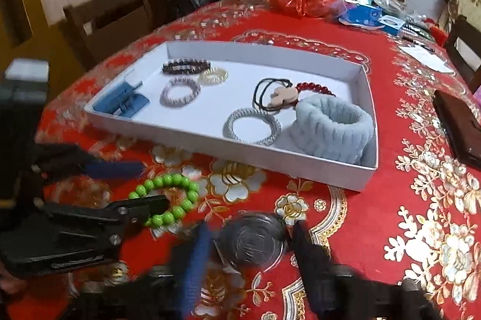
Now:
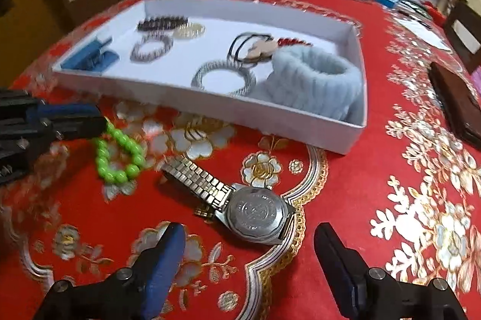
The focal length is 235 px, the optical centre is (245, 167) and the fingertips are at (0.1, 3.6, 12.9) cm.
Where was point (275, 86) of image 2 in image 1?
[298, 134]
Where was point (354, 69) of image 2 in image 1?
[367, 115]
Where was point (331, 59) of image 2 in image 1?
[346, 107]
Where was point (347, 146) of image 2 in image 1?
[362, 184]
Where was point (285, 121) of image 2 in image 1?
[310, 167]
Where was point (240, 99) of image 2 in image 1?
[270, 149]
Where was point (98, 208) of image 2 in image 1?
[147, 245]
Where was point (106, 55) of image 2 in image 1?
[136, 98]
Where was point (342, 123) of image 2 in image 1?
[358, 167]
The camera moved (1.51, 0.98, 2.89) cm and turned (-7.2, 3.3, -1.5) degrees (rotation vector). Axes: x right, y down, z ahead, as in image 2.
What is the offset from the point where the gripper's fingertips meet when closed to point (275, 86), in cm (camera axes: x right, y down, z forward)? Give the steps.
Same point in image 1: (298, 134)
Lens distortion: too large to triangulate
Estimated depth ≈ 18.7 cm
Right of the camera ≈ 2.5 cm
Down from the camera ≈ -6.8 cm
Offset = (right, down, depth) - fingertips = (2.5, -6.8, 18.7) - (0.1, 3.6, 12.9) = (2.4, -10.4, 5.8) cm
Between the fingers? no
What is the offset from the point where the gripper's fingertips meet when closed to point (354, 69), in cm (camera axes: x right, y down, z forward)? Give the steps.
Same point in image 1: (367, 115)
Lens distortion: too large to triangulate
Estimated depth ≈ 15.7 cm
Right of the camera ≈ 8.5 cm
Down from the camera ≈ -7.7 cm
Offset = (right, down, depth) - fingertips = (8.5, -7.7, 15.7) - (0.1, 3.6, 12.9) = (8.4, -11.3, 2.8) cm
Between the fingers? no
